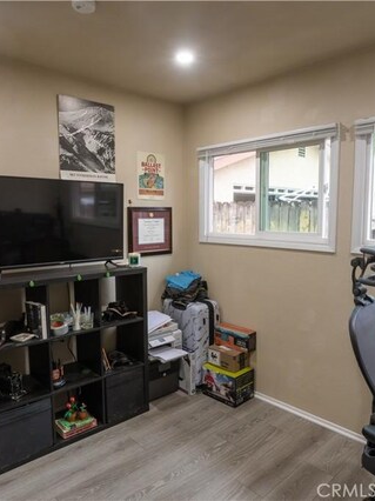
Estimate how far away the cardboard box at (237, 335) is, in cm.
306.4
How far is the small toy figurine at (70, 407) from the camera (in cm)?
250.8
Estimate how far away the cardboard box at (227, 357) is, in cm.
297.9
